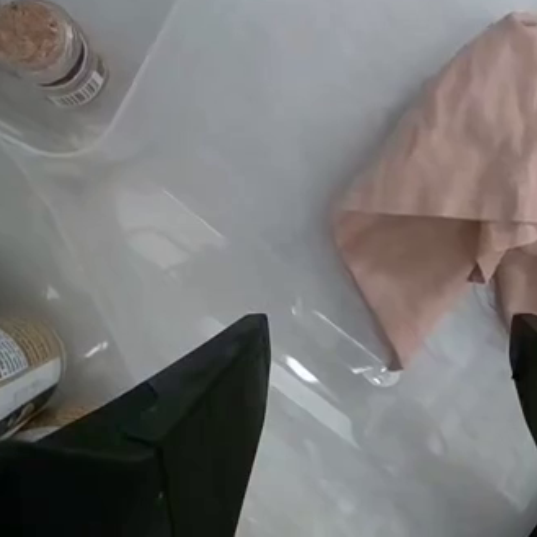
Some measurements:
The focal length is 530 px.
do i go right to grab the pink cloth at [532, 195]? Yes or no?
Yes
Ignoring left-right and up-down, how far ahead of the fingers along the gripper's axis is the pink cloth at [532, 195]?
Approx. 169mm
